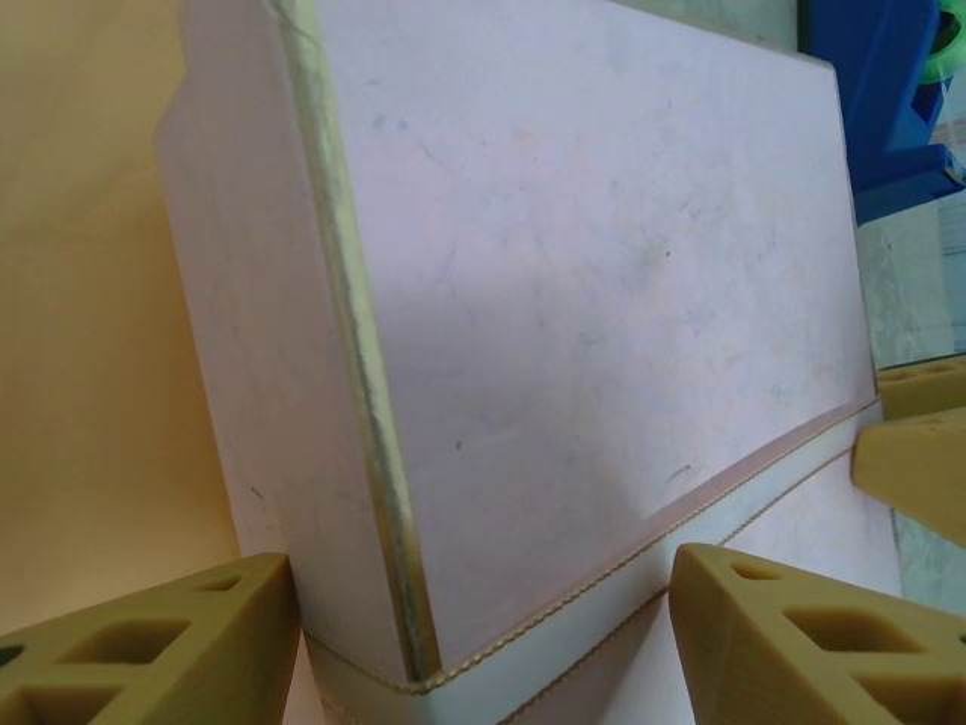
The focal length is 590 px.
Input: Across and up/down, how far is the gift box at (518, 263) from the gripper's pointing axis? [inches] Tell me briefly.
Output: Go 0.2 in to the right and 1.9 in up.
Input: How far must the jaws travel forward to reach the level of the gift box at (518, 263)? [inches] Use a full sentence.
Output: Depth-wise, along the approach, the gift box at (518, 263) lies in front of the fingers by 0.3 in.
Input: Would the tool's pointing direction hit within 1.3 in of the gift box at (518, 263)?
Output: Nope
